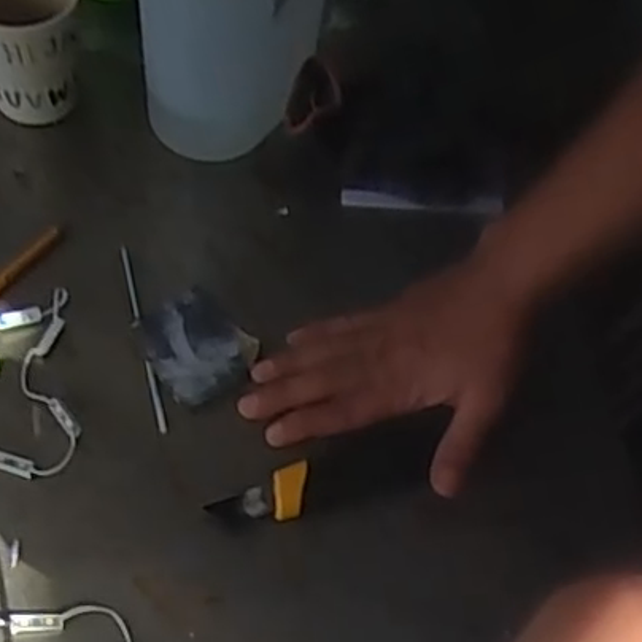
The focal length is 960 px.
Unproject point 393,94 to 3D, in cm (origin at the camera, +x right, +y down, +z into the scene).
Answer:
(5.0, -15.7, 70.0)

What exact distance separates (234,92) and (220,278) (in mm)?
123

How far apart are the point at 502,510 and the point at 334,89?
311 millimetres

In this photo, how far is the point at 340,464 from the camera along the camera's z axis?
54.9 cm

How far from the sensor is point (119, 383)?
567 millimetres

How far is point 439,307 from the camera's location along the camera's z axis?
21.53 inches

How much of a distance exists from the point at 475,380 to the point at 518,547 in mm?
96

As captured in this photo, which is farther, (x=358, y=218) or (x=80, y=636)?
(x=358, y=218)

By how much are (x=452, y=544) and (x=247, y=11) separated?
0.332 metres

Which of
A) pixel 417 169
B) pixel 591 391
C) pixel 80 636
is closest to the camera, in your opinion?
pixel 80 636

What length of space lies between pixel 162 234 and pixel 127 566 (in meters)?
0.235

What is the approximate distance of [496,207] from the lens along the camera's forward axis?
2.206 feet

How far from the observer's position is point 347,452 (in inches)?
21.61

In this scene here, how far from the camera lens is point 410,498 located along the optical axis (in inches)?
21.49

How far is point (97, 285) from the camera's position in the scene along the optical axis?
61.3cm

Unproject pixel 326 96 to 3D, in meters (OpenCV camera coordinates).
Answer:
(0.003, -0.150, 0.671)

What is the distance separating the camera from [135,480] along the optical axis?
20.74 inches

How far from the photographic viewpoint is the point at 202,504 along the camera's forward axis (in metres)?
0.518

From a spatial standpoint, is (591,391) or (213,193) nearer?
(591,391)

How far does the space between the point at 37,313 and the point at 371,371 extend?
0.208m

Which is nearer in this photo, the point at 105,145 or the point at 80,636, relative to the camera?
the point at 80,636

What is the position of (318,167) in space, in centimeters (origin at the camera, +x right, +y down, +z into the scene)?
(-0.2, -10.3, 66.7)

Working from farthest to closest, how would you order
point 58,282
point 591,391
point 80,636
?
point 58,282 → point 591,391 → point 80,636
